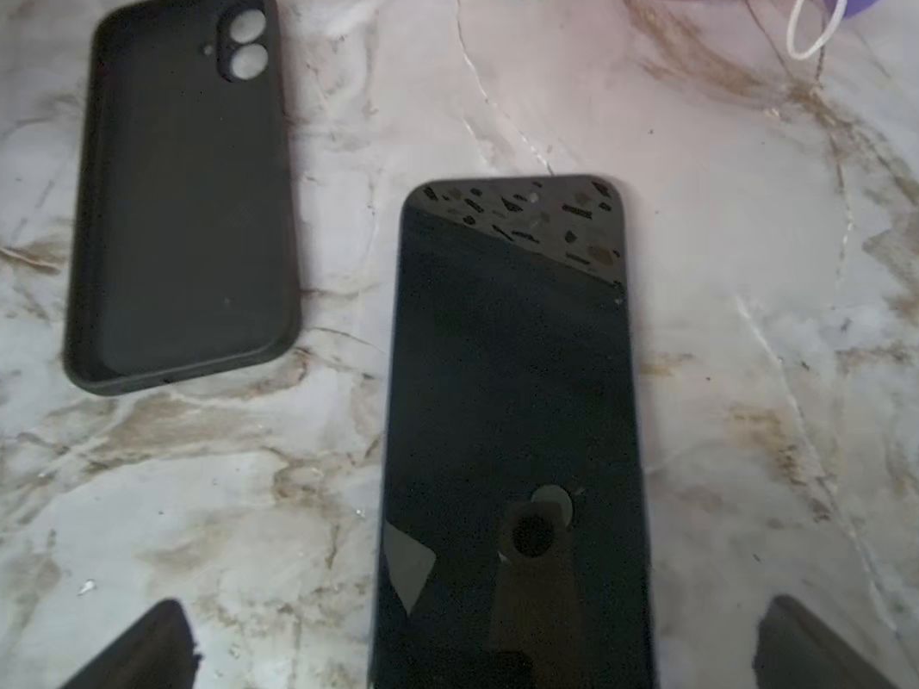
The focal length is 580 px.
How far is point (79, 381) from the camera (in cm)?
17.6
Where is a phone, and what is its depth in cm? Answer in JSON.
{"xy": [509, 653], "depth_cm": 14.4}
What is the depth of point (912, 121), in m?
0.194
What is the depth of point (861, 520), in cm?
15.3
